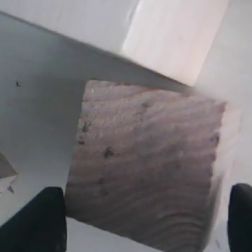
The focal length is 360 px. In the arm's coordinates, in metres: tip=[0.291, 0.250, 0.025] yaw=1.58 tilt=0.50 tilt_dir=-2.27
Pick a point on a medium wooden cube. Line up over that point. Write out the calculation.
Medium wooden cube: at (148, 171)
Going straight down, the gripper lands at: (147, 212)
Offset right in the picture ≈ 0.002 m
Offset up in the picture ≈ 0.015 m
Picture right, in the arm's axes = (cos(yaw), sin(yaw)) = (cos(1.58), sin(1.58)) = (-0.009, 1.000)
Picture up, in the arm's axes = (-sin(yaw), cos(yaw)) = (-1.000, -0.009)
Move = offset right × picture right + offset up × picture up = 0.002 × (-0.009, 1.000) + 0.015 × (-1.000, -0.009) = (-0.015, 0.002) m
Target = tip + move = (0.291, 0.250) + (-0.015, 0.002) = (0.276, 0.252) m
Length of the move = √((-0.015)² + 0.002²) = 0.015 m
Lined up already (within 0.02 m)? 0.015 < 0.02, so yes
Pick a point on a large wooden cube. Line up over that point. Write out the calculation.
Large wooden cube: at (94, 4)
Going straight down, the gripper lands at: (147, 212)
Offset right in the picture ≈ -0.003 m
Offset up in the picture ≈ 0.061 m
Picture right, in the arm's axes = (cos(yaw), sin(yaw)) = (cos(1.58), sin(1.58)) = (-0.009, 1.000)
Picture up, in the arm's axes = (-sin(yaw), cos(yaw)) = (-1.000, -0.009)
Move = offset right × picture right + offset up × picture up = -0.003 × (-0.009, 1.000) + 0.061 × (-1.000, -0.009) = (-0.061, -0.004) m
Target = tip + move = (0.291, 0.250) + (-0.061, -0.004) = (0.230, 0.246) m
Length of the move = √((-0.061)² + (-0.004)²) = 0.061 m
Lined up already (within 0.02 m)? 0.061 ≥ 0.02, so no
